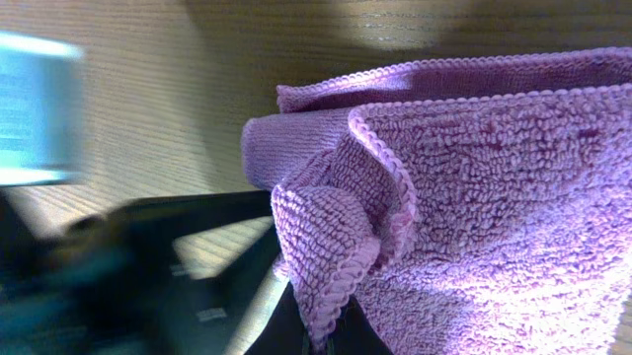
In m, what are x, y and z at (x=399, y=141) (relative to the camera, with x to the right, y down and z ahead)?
(0.025, -0.010, 0.092)

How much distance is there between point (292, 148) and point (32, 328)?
0.308 ft

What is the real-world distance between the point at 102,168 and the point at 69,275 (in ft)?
0.642

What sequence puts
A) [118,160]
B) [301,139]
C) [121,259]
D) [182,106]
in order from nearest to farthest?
[121,259]
[301,139]
[182,106]
[118,160]

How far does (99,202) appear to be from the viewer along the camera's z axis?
26.4 centimetres

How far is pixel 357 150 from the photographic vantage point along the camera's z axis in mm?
96

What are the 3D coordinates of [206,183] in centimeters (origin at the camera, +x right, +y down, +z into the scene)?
(-6.9, 0.5, 20.8)

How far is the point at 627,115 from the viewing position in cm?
8.4

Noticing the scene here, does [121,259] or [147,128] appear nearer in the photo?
[121,259]

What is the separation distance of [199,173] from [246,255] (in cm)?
8.7

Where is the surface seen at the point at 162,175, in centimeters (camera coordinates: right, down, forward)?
(-10.5, -0.1, 22.2)

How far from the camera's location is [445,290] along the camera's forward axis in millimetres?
108

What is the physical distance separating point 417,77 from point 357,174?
56 mm

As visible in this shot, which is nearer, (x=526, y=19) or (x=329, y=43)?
(x=526, y=19)

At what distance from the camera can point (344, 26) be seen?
0.462 feet

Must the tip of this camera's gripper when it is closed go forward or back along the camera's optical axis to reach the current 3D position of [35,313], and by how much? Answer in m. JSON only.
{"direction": "back", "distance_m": 0.024}

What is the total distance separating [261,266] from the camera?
14.1 centimetres

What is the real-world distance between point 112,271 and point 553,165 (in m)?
0.129

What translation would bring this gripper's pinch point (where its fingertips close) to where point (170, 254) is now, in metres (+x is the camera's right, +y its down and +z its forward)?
(-0.049, -0.008, 0.015)

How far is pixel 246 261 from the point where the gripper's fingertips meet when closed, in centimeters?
5.3

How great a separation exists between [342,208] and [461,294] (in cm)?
6.0

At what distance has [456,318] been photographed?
4.61 inches

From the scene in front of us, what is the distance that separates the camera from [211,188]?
0.208 metres

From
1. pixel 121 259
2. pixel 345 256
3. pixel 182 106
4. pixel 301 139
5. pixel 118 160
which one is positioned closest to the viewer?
pixel 345 256

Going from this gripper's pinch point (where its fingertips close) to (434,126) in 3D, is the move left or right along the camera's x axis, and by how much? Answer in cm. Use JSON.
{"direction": "right", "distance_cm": 3.5}

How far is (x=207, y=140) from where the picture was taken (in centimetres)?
19.5

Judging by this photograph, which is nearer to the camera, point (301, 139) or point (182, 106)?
point (301, 139)
